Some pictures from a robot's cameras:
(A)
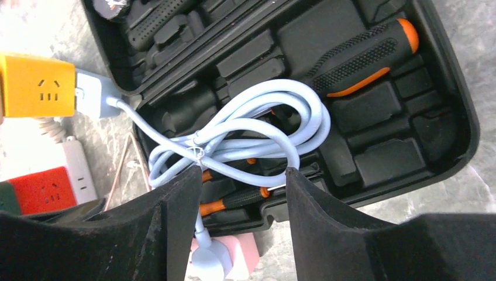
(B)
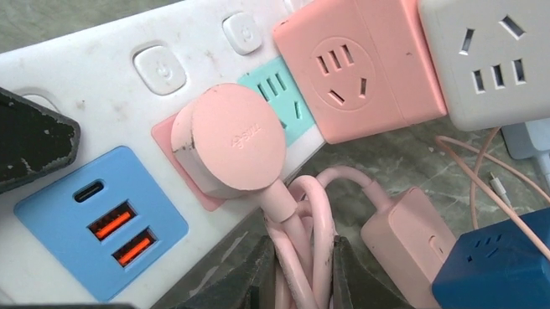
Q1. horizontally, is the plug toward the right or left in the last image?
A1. right

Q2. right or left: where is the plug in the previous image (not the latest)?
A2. left

